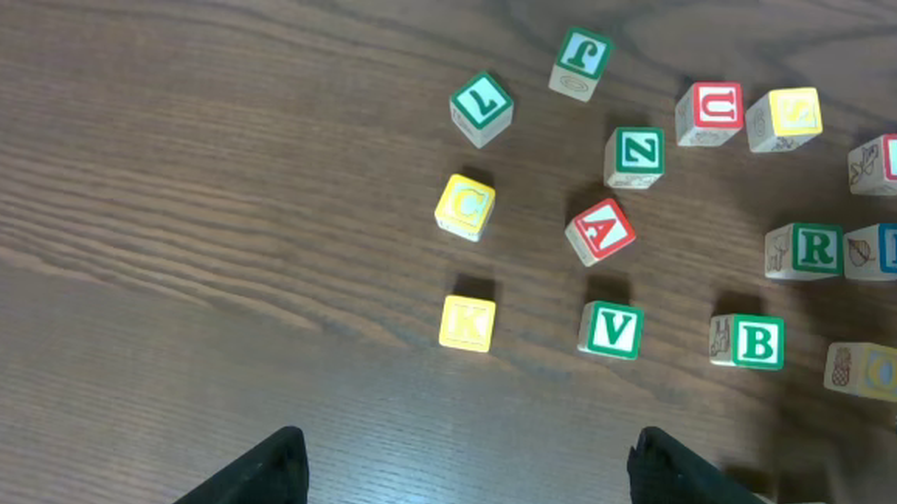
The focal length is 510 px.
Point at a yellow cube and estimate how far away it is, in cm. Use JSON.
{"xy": [466, 323], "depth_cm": 29.9}
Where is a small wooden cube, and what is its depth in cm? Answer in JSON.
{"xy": [782, 117], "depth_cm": 30.9}
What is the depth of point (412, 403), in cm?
32.4
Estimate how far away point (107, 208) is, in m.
0.348
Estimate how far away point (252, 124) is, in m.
0.352
